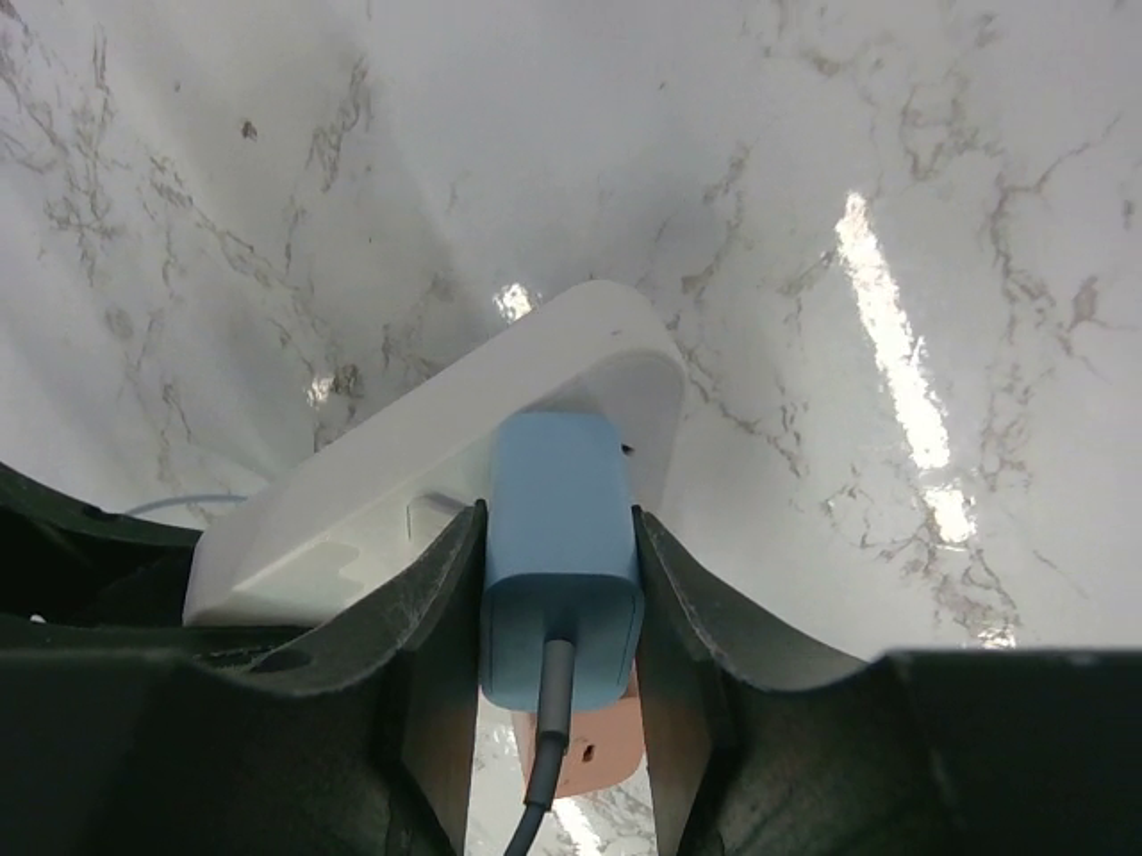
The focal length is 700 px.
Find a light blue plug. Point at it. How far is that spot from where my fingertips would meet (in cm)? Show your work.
Where the fingertips would meet: at (558, 527), depth ≈ 14.9 cm
Light blue plug: at (561, 575), depth ≈ 11.6 cm
Forward = object depth - fingertip depth = 11.6 - 14.9 = -3.3 cm
Right of the fingertips ≈ 0.1 cm
Down from the fingertips ≈ 0.3 cm
Distance = √(forward² + right² + down²) = √((-3.3)² + 0.1² + 0.3²) = 3.3 cm
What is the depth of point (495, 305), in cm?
21.4
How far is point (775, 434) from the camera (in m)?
0.205
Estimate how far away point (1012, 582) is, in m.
0.201
